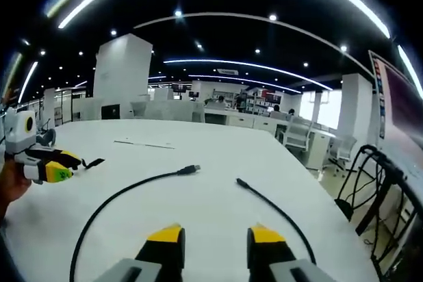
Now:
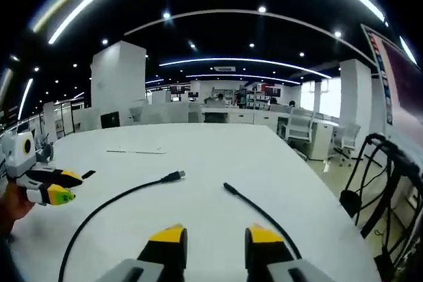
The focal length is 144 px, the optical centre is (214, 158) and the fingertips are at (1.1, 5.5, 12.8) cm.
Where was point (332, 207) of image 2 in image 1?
[328, 207]
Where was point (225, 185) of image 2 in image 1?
[238, 180]
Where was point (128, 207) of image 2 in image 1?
[142, 197]
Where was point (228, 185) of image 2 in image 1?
[241, 180]
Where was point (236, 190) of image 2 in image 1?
[249, 186]
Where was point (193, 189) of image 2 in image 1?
[205, 184]
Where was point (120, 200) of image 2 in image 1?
[135, 190]
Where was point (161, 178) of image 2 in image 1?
[178, 170]
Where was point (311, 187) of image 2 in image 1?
[311, 190]
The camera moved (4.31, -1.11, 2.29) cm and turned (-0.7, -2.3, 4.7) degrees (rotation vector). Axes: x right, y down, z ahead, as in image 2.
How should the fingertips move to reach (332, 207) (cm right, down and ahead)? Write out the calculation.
In image 1: (328, 207)
Lens distortion: too large to triangulate
Depth by eye: about 19.1 cm
Right of the camera: about 22.2 cm
Down from the camera: about 9.3 cm
Offset = (right, down, depth) - fingertips = (22.2, 9.3, 19.1) - (1.1, 5.5, 12.8) = (21.1, 3.8, 6.3) cm
Would closing now pinch that exact spot? no
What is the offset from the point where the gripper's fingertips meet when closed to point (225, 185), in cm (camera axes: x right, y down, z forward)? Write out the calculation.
In image 1: (238, 180)
Lens distortion: small
Corrected for the turn = (238, 180) rotated by (0.7, 2.3, -4.7) degrees = (246, 176)
Disparity in x = 246 - 225 = 21 px
Pixels from centre = 246 - 214 = 32 px
Depth = (focal length * move right - pixels from centre * move ahead) / disparity = (144 * 4.31 - 32 * 2.29) / 21 = (620.64 - 73.28) / 21 = 547.36 / 21 = 26.1 cm
Right of the camera = (x - centre x) * depth / focal length = (225 - 214) * 26.1 / 144 = 2.0 cm
Down from the camera = (y - centre y) * depth / focal length = (185 - 158) * 26.1 / 144 = 4.9 cm
Offset = (right, down, depth) - fingertips = (2.0, 4.9, 26.1) - (1.1, 5.5, 12.8) = (0.9, -0.6, 13.3) cm
Would closing now pinch that exact spot? no
